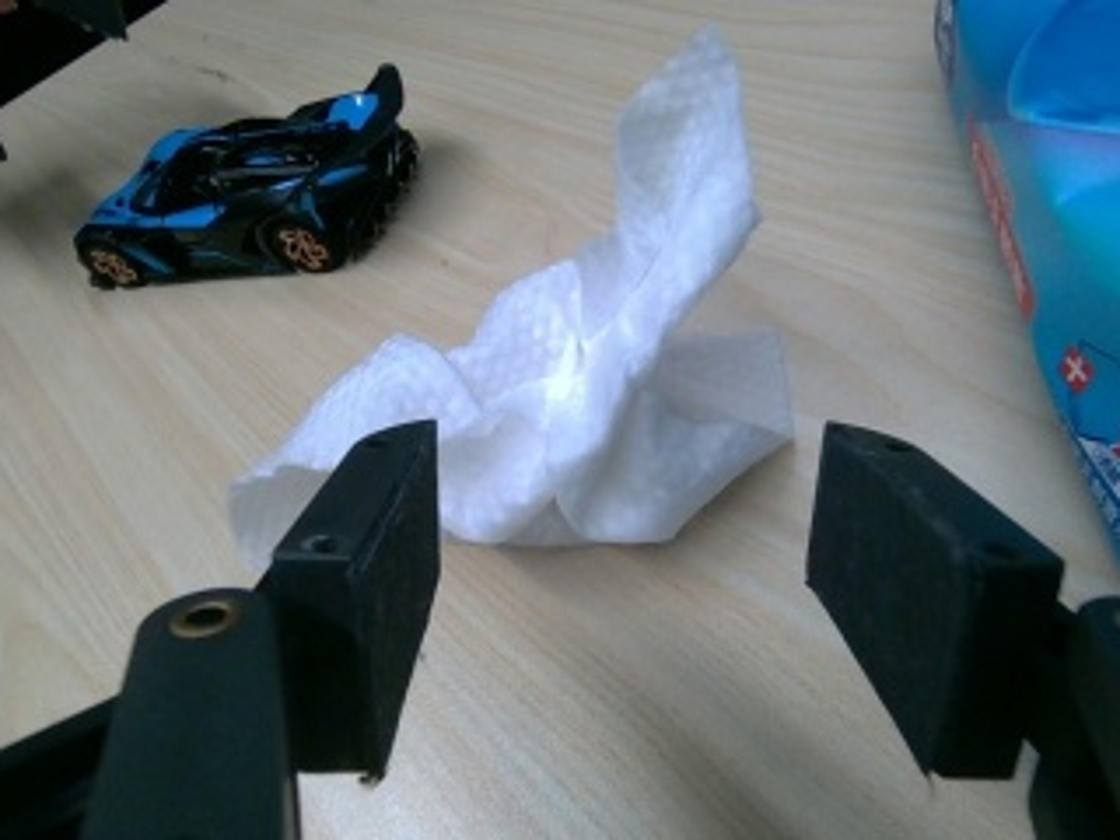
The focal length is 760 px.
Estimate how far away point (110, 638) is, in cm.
18.3
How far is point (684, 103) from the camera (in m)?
0.122
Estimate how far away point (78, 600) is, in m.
0.194
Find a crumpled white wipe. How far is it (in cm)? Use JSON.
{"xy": [582, 383], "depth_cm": 13.5}
